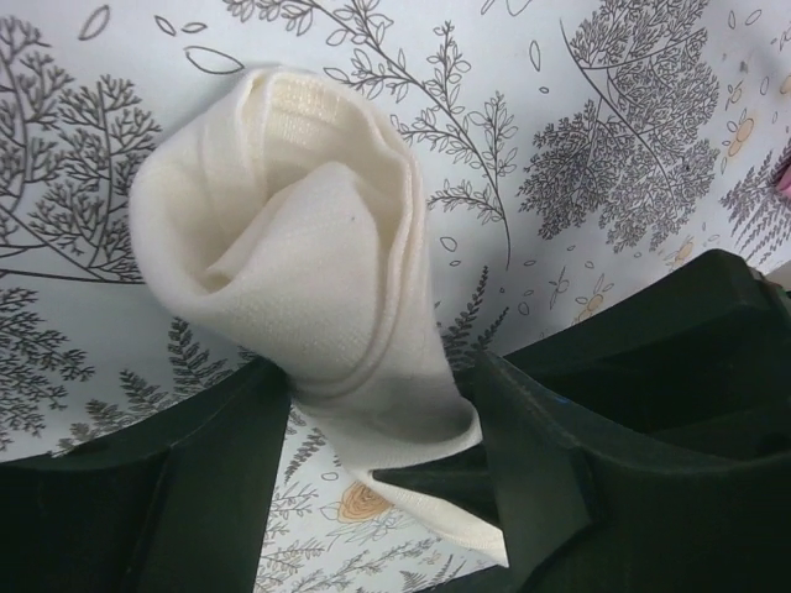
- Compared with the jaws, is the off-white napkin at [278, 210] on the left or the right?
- left
